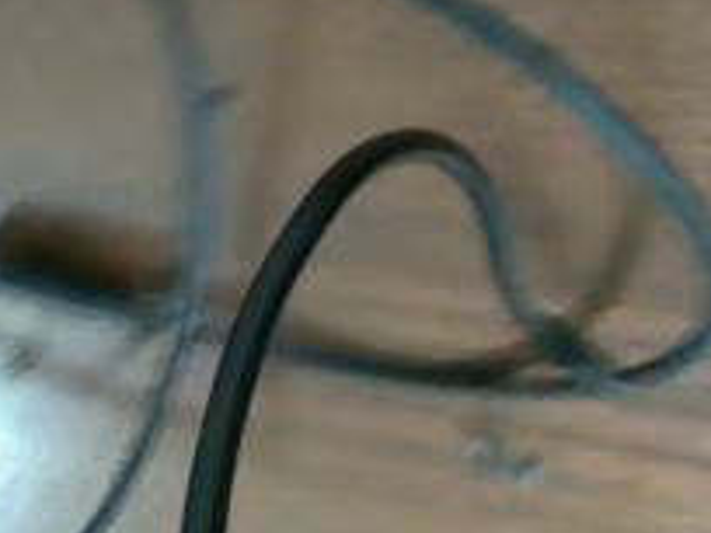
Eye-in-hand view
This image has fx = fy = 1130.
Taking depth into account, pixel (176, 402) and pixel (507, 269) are 8 cm apart.
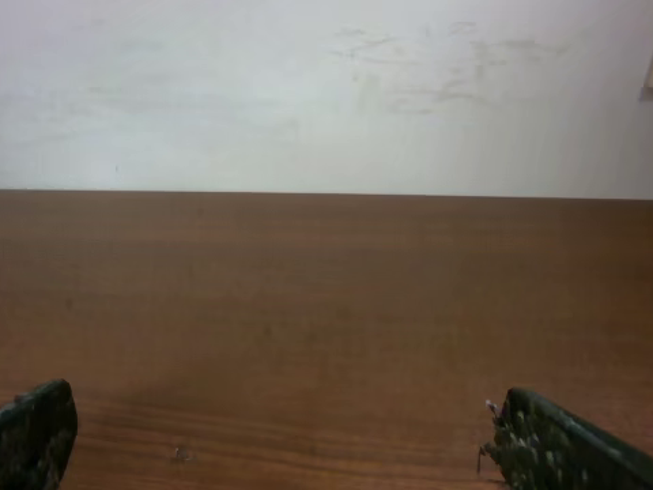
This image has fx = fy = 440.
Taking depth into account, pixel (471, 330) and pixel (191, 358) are 23 cm apart.
